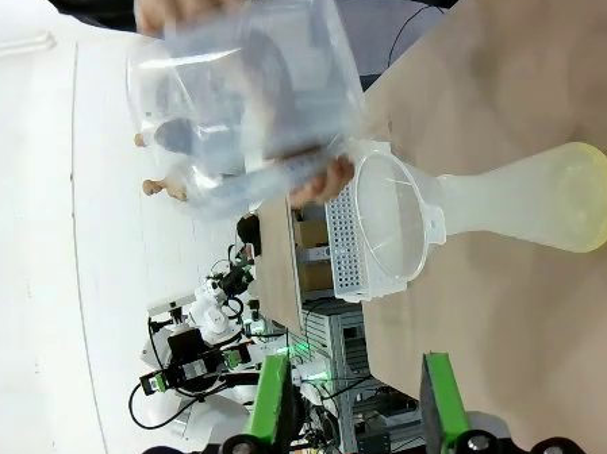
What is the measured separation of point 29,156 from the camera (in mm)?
4233

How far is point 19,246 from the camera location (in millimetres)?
4082

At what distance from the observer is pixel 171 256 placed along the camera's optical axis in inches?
178.87

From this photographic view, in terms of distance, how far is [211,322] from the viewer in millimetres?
2148

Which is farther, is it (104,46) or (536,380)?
(104,46)

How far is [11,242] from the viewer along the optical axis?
4.063m

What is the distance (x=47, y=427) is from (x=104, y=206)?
7.111 feet

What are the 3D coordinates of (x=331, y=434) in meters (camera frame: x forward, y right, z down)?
(1.925, 0.110, 0.866)

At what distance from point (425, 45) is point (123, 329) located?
4228mm

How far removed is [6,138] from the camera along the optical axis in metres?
4.180

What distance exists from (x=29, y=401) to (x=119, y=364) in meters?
0.985

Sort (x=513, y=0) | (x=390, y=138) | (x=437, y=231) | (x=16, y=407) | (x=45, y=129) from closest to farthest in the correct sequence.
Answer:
1. (x=437, y=231)
2. (x=513, y=0)
3. (x=390, y=138)
4. (x=16, y=407)
5. (x=45, y=129)

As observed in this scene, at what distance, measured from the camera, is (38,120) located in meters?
4.310

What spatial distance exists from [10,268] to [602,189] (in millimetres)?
4753

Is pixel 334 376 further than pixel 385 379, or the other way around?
pixel 334 376

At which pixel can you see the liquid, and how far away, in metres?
(595, 195), 0.361 metres

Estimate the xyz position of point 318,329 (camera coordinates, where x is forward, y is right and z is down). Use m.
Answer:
(2.059, 0.061, 0.434)

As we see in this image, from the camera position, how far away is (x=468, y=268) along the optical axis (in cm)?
63.8
